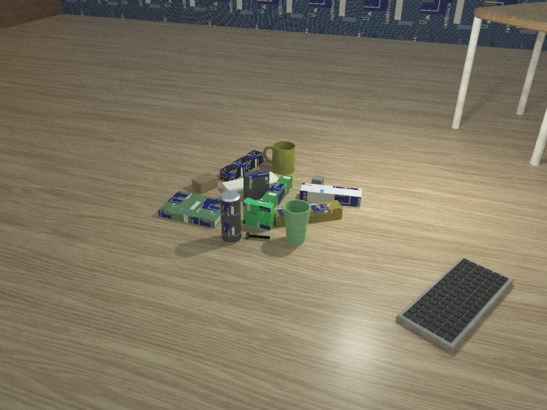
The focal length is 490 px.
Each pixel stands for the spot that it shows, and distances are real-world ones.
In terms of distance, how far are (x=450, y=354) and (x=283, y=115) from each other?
1.381 metres

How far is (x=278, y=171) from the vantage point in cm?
164.3

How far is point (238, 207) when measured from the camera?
125.1 centimetres

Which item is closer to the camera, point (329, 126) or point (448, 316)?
point (448, 316)

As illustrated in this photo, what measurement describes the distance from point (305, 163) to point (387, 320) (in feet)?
2.560

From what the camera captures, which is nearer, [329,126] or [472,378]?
[472,378]

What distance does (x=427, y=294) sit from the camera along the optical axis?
1.107 meters

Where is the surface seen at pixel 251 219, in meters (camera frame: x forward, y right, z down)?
(1.363, -0.062, 0.041)

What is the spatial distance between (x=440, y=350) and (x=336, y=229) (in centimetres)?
46.5

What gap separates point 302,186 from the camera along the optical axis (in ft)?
4.893

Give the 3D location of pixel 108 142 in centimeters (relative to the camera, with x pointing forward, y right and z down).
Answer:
(186.2, -62.4, -23.7)

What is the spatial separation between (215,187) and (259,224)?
0.270 metres

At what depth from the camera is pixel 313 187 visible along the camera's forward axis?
1.488m

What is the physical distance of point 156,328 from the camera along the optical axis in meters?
1.031

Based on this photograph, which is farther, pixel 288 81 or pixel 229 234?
pixel 288 81

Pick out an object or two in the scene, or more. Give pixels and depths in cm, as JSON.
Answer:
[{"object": "box", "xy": [330, 195], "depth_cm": 145.9}, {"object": "cup", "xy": [296, 221], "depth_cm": 124.9}, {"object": "mug", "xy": [282, 157], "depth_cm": 161.3}]

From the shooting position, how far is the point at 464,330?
1.016 m

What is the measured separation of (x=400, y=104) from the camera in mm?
2272
